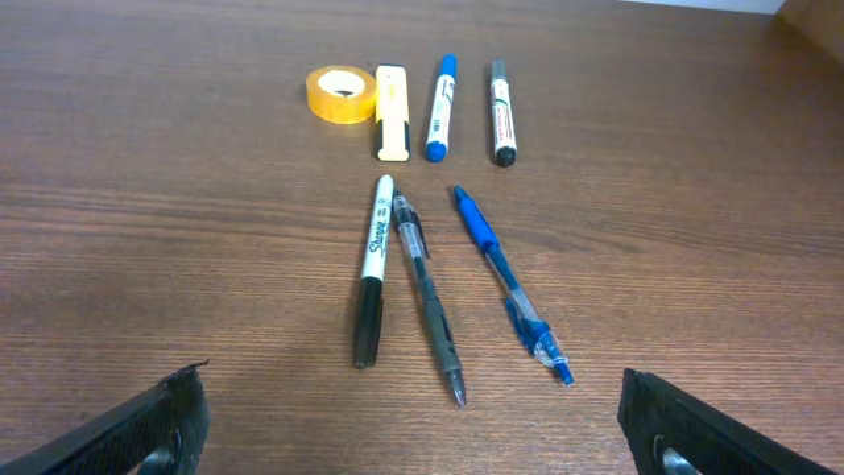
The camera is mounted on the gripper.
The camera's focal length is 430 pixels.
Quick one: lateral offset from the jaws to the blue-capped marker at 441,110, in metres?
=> right by 0.016 m
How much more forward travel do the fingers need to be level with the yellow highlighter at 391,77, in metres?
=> 0.311 m
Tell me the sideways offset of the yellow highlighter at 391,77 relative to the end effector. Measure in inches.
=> left by 1.0 in
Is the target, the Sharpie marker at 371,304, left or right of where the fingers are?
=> left
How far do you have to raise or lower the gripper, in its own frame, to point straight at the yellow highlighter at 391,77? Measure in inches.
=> up by 1.7 in
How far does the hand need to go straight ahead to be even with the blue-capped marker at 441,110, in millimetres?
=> 276 mm
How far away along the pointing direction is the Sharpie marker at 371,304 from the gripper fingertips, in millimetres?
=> 121 mm
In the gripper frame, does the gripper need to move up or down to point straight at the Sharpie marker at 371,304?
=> down
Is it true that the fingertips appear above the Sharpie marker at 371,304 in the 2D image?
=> no
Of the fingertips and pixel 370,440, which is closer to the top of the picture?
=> the fingertips
